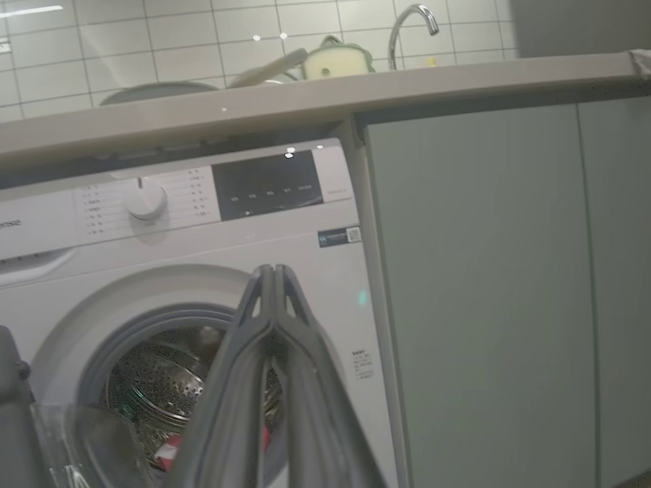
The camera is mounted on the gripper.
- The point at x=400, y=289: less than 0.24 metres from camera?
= no
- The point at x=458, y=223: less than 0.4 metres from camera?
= no
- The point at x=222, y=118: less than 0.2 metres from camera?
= no
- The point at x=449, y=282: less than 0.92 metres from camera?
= yes
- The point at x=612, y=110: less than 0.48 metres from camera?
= no
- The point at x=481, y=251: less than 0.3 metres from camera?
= no
